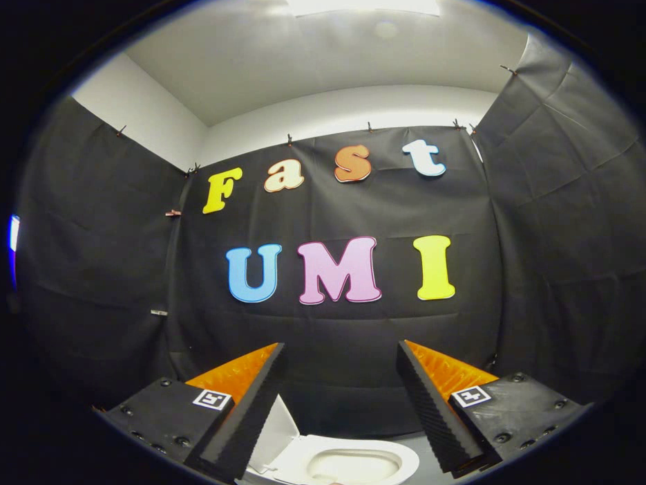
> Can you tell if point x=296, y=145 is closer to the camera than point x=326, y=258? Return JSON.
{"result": false}
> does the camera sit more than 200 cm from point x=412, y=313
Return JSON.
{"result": false}
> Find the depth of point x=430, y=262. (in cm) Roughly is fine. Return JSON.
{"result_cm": 83}
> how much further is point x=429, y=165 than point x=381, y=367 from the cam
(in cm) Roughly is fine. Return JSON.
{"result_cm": 24}
